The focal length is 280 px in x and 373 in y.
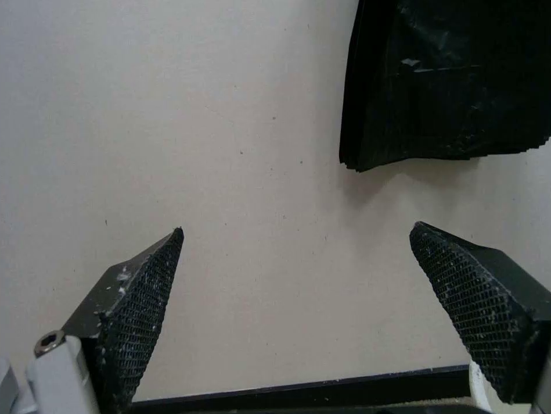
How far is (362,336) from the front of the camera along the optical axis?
1.893 feet

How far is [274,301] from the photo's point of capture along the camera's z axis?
0.559 meters

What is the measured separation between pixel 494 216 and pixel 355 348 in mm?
329

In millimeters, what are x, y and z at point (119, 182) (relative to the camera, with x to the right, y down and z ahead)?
(-282, -33, 509)

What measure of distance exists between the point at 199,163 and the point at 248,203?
104 millimetres

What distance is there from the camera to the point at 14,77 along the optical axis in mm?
472

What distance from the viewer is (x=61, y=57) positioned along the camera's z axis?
46.9cm

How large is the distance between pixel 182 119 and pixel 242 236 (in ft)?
0.623

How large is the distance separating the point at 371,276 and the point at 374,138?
0.731ft

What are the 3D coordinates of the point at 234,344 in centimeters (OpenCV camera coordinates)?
(-8.4, 21.0, 57.3)

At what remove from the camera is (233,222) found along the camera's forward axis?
0.528m

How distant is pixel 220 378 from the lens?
1.918 feet

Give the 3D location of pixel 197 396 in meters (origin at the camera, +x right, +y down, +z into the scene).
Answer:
(-0.164, 0.298, 0.586)

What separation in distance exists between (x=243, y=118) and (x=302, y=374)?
406 mm

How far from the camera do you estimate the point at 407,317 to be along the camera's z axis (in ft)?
1.873

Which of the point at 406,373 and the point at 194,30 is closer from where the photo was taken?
the point at 194,30

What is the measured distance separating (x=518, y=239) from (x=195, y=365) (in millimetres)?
666

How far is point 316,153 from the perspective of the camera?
0.507 meters

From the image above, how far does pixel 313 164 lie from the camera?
51.1 cm
